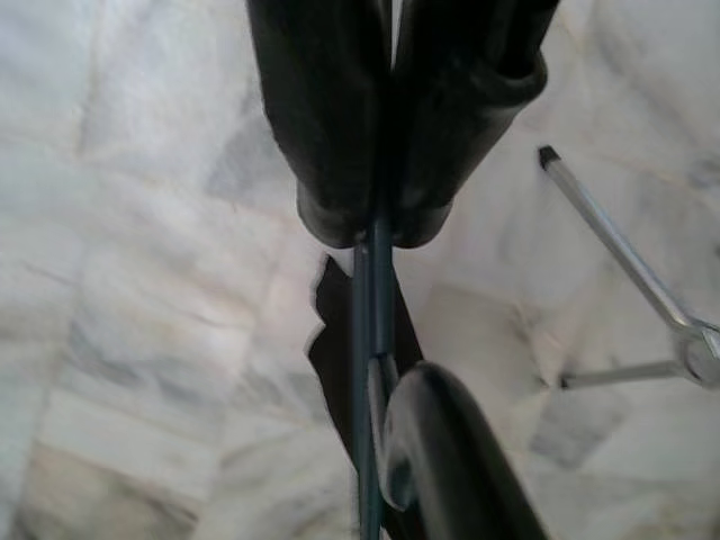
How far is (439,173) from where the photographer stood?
6.8 cm

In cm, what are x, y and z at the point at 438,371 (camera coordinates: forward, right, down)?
(6.3, 1.1, 1.4)

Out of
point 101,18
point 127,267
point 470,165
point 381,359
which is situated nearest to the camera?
point 470,165

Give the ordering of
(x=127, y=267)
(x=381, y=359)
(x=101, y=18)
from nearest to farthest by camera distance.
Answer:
1. (x=381, y=359)
2. (x=101, y=18)
3. (x=127, y=267)

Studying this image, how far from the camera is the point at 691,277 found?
853 millimetres

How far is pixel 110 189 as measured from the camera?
0.651 meters

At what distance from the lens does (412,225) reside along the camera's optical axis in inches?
3.26

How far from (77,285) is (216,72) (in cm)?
38.1

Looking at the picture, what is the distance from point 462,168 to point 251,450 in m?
0.857

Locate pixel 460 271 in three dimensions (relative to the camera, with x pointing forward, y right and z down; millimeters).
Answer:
(779, 174, -3)

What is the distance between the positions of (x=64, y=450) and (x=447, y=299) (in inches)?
28.10

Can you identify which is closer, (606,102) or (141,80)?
(141,80)

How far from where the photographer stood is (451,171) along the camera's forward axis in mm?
68

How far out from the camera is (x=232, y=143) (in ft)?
2.143

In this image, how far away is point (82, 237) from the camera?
0.667 metres

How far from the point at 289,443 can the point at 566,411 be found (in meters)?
0.547

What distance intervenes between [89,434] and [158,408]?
0.129m

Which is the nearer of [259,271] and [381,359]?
[381,359]

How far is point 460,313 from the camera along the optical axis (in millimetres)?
803

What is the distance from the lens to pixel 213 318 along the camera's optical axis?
0.735 metres

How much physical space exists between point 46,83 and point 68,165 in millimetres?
106

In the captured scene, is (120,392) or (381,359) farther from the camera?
(120,392)

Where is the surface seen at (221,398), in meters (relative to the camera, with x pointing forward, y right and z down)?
(0.783, -0.239, 0.217)
